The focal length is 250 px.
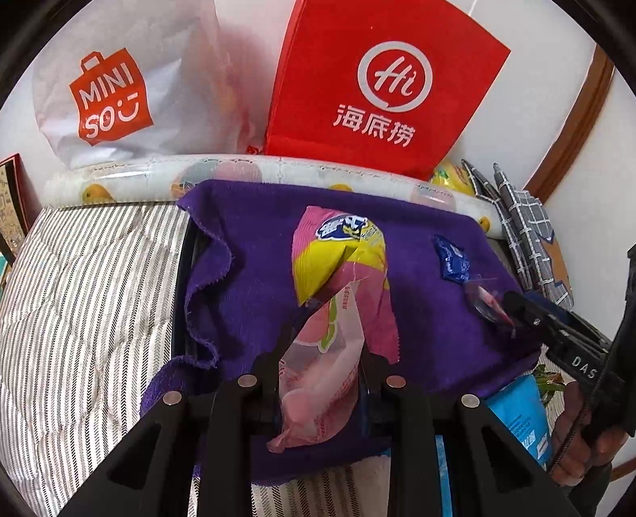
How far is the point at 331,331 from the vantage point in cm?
9.7

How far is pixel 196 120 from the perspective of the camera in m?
0.185

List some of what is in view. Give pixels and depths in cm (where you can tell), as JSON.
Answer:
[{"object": "purple cloth", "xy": [252, 247], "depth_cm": 19.8}, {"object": "white Miniso bag", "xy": [116, 90]}]

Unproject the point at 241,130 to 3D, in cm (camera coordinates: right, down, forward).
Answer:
(-8.9, -15.1, 25.3)

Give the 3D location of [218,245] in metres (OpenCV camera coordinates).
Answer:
(-0.071, -0.010, 0.167)

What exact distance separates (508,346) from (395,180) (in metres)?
0.228

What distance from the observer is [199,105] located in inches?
6.95

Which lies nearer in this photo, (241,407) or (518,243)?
(241,407)

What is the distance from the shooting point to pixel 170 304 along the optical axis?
6.08 inches

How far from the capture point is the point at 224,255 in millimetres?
166

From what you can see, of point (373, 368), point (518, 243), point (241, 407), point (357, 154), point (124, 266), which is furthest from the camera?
point (518, 243)

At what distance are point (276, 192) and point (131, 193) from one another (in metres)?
0.142

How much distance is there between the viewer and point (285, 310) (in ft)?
0.569

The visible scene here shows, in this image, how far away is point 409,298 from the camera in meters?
0.211

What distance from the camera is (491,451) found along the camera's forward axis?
0.041 m

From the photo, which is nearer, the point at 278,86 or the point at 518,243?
the point at 278,86

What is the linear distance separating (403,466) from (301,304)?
0.104m

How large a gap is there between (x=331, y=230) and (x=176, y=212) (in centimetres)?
15.7
